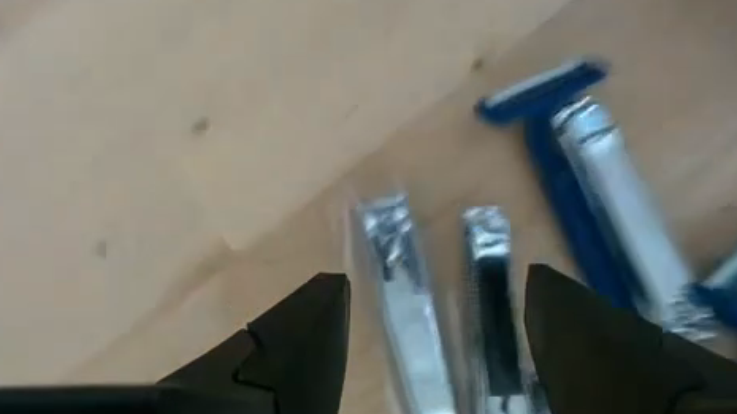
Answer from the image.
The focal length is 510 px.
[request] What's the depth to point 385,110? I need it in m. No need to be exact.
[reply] 0.15 m
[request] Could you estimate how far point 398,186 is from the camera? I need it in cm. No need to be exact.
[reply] 15 cm
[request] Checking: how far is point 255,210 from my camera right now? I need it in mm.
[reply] 153 mm
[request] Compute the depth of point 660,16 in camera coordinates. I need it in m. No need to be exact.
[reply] 0.15 m
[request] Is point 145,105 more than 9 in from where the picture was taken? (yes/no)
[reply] no
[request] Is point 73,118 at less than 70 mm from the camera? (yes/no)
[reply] no
